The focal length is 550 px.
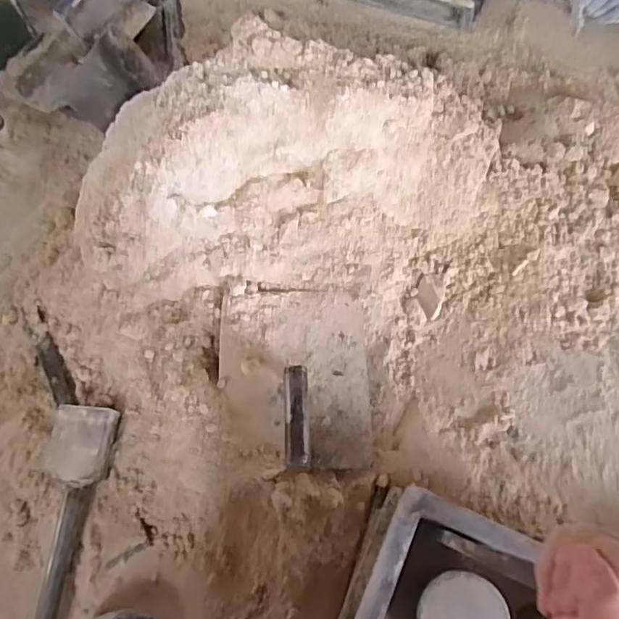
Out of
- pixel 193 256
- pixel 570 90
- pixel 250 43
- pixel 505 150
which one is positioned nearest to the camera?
pixel 250 43

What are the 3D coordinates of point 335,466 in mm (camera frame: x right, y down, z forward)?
(28, 168, 586)

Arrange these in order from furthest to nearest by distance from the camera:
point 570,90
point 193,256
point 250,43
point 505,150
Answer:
point 570,90 → point 505,150 → point 193,256 → point 250,43

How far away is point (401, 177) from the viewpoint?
0.633 m

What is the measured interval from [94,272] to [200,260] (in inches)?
4.71

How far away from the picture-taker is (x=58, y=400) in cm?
63.3

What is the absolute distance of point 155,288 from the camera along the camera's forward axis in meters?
0.620

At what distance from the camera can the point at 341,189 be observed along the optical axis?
627 mm

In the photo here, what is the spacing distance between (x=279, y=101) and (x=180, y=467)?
1.287ft

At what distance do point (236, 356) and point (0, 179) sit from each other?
452 mm

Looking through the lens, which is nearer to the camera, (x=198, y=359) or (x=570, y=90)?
(x=198, y=359)

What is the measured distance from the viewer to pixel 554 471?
60.8 cm

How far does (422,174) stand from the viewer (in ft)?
2.103

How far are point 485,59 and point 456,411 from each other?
551 millimetres

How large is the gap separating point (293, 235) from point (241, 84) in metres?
0.174

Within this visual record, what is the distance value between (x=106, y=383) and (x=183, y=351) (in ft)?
0.310

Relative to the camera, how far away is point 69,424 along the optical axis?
57.3 cm

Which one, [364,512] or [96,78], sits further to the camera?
[96,78]

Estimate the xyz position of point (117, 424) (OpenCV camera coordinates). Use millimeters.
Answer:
(-212, 127, 607)

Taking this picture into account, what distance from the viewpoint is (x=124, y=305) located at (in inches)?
24.15

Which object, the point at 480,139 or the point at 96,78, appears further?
the point at 96,78

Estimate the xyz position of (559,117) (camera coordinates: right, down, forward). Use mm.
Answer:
(352, -271, 771)

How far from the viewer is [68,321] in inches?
25.36
